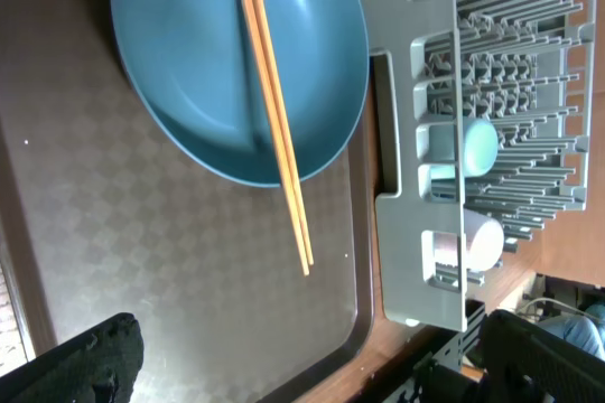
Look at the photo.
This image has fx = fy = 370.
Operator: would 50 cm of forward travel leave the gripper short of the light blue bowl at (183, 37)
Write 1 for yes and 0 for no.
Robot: 0
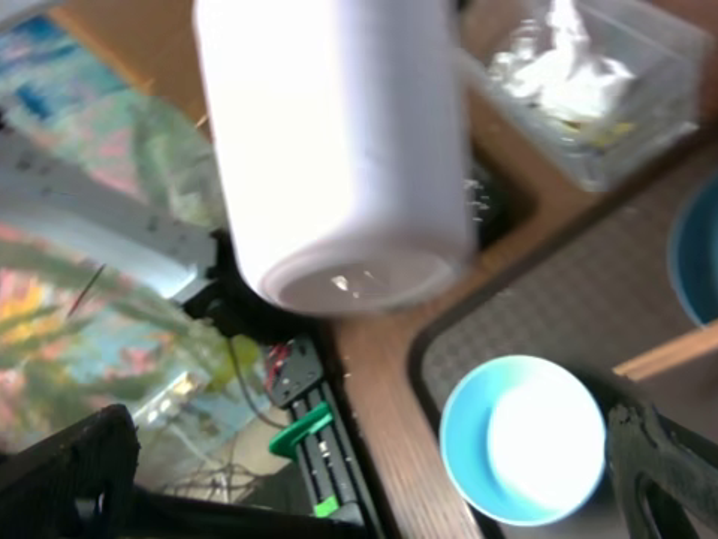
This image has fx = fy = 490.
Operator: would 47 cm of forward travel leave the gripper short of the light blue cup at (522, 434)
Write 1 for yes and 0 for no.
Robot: 0
